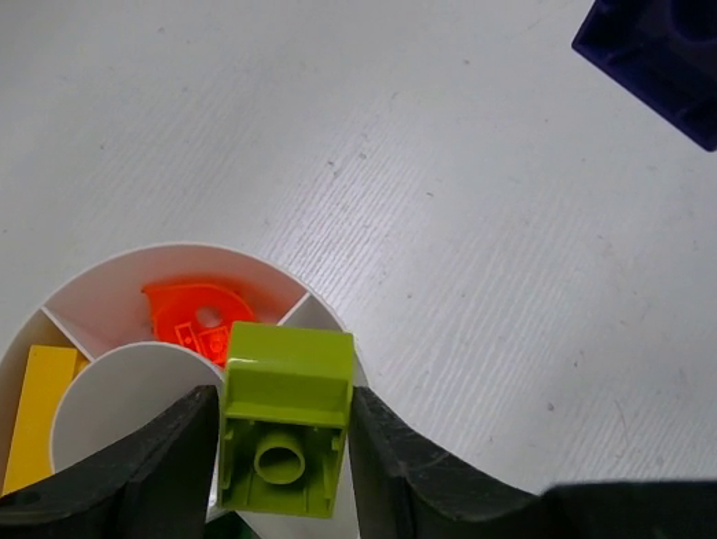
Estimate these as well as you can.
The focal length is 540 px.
(1) After rotating the picture half a turn, is the yellow brick at (54, 365) on the right or left of the lime-green brick at (289, 378)?
A) right
B) left
Solution: A)
(2) After mirroring the image left-to-right, would the yellow brick at (54, 365) sit to the left or right of the lime-green brick at (289, 378)?
A) left
B) right
Solution: B)
(3) If the true camera distance of the lime-green brick at (289, 378) were mistakenly recorded as the distance of the yellow brick at (54, 365), would the recorded value for the yellow brick at (54, 365) be too low or too high?
A) too low
B) too high
Solution: A)
(4) Which of the yellow brick at (54, 365) or the lime-green brick at (289, 378) could the wrist camera touch with a longer straight move?
A) the lime-green brick
B) the yellow brick
Solution: B)
